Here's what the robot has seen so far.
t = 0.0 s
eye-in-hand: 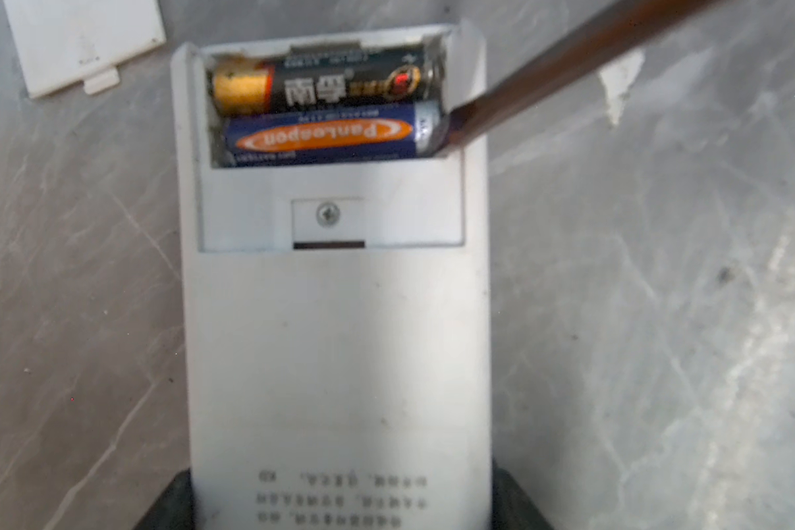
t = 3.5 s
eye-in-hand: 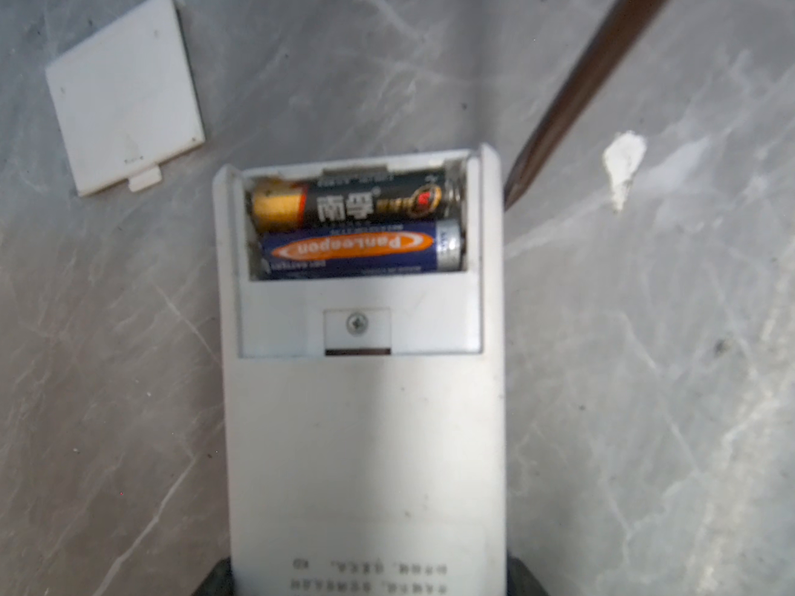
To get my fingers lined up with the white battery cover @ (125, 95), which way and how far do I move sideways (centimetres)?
Something like 6.9 centimetres to the left.
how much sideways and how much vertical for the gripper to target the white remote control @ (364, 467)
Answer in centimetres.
0.0 centimetres to the left and 3.2 centimetres up to line up with the white remote control @ (364, 467).
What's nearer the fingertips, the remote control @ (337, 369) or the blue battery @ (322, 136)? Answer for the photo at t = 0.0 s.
That would be the remote control.
